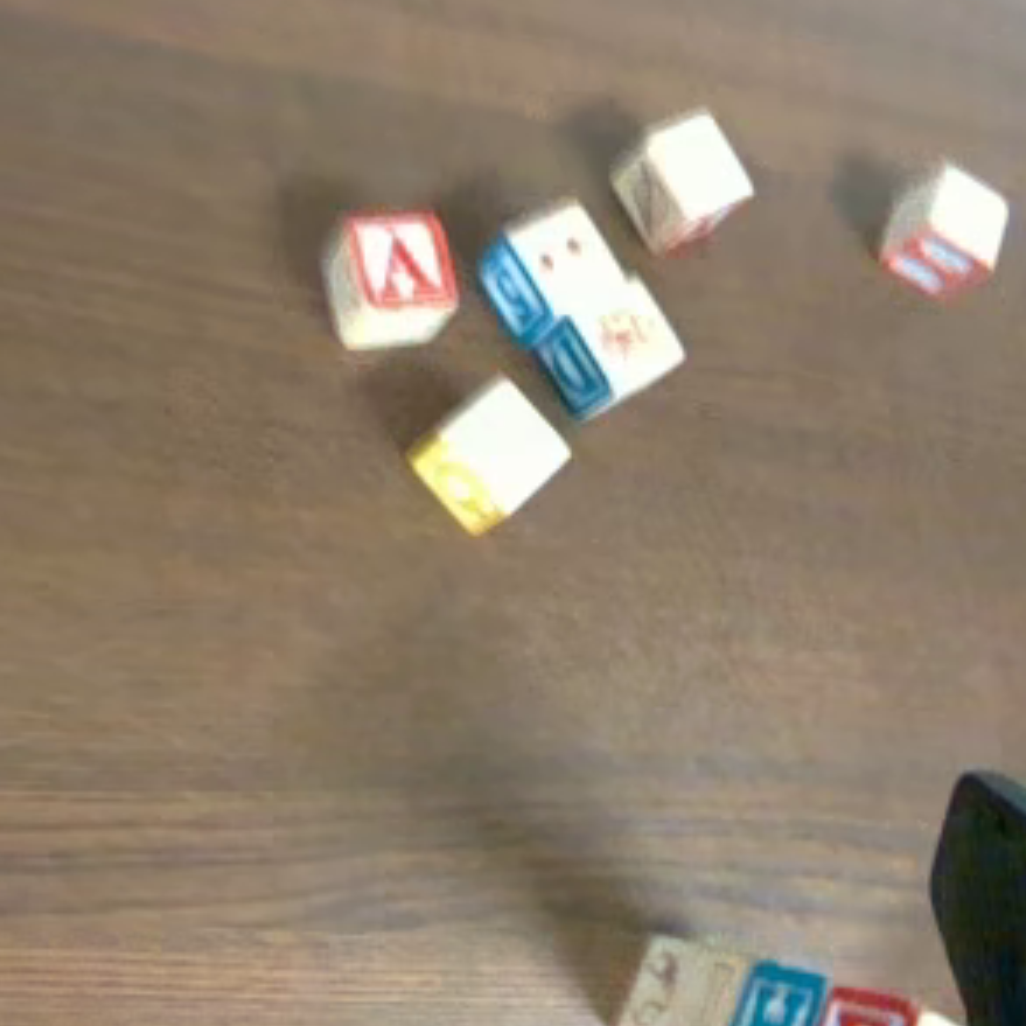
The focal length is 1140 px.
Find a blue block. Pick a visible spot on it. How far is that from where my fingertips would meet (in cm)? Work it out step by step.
Where the fingertips would meet: at (376, 844), depth ≈ 9.5 cm
Blue block: at (583, 386), depth ≈ 37.4 cm
Forward = object depth - fingertip depth = 37.4 - 9.5 = 27.9 cm
Right of the fingertips ≈ 6.5 cm
Down from the fingertips ≈ -5.2 cm
Distance = √(forward² + right² + down²) = √(27.9² + 6.5² + (-5.2)²) = 29.1 cm
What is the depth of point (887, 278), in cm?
44.7
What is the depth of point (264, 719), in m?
0.33
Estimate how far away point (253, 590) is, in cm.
33.8
